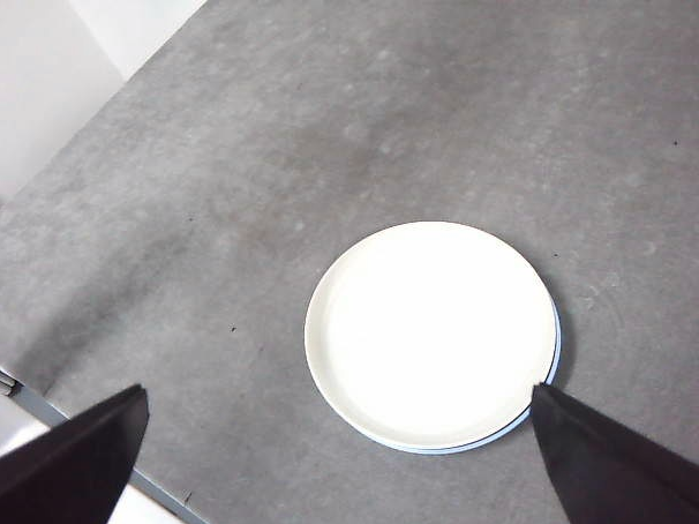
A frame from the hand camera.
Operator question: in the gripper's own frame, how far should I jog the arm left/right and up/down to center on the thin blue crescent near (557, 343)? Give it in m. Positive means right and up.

0.169, -0.124

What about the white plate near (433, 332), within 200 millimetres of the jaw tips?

No.

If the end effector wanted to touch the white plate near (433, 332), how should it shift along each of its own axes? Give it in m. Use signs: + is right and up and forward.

0.081, -0.137, 0.296

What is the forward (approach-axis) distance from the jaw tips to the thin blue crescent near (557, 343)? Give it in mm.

254

